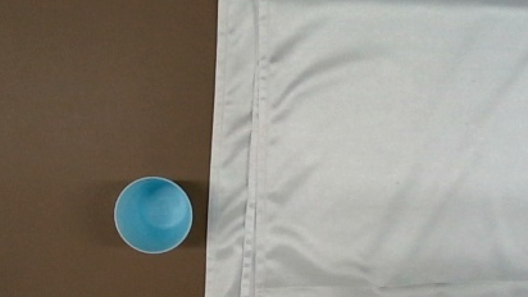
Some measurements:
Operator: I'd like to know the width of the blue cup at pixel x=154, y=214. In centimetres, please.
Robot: about 8.7 cm
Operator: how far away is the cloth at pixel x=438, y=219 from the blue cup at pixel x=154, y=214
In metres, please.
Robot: about 0.329 m
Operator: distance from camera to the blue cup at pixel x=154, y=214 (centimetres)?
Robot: about 57.0 cm
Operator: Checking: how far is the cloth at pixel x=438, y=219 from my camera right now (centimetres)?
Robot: about 57.5 cm
